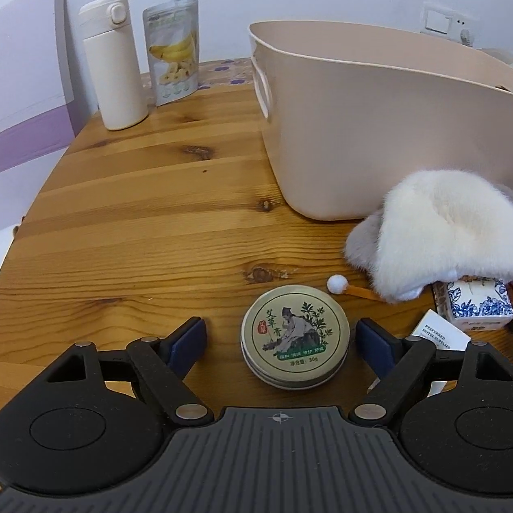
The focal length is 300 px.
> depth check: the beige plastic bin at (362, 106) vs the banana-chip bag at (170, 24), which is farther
The banana-chip bag
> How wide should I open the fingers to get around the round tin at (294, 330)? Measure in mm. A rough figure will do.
52 millimetres
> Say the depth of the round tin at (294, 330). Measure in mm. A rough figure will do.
142 millimetres
